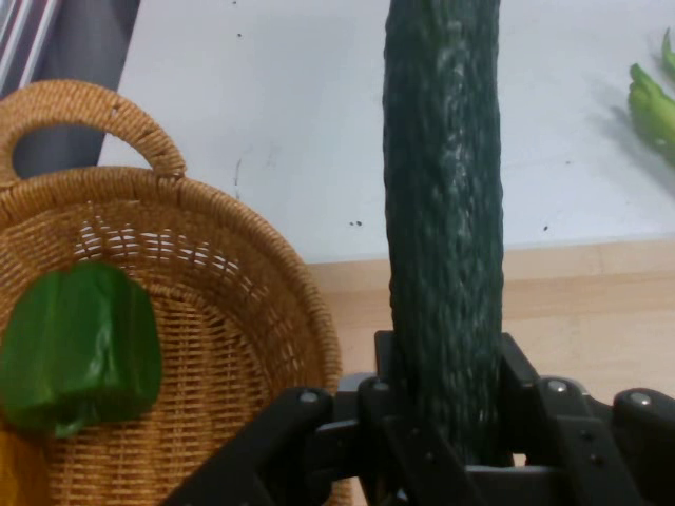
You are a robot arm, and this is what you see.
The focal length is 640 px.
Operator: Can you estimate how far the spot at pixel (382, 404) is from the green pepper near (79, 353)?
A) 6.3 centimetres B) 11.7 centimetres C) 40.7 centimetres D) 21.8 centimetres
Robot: D
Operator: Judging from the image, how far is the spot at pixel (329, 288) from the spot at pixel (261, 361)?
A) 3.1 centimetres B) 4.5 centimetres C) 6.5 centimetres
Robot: C
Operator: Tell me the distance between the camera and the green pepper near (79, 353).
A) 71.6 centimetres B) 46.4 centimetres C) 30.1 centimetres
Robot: C
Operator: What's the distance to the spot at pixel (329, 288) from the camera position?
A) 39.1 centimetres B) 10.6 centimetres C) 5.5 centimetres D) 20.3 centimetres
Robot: A
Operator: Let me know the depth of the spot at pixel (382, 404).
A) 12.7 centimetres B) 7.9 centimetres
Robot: A
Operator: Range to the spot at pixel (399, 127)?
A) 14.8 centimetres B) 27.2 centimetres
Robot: A
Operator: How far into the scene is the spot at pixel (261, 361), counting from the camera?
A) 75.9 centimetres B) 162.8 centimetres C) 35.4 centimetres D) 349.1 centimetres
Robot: C
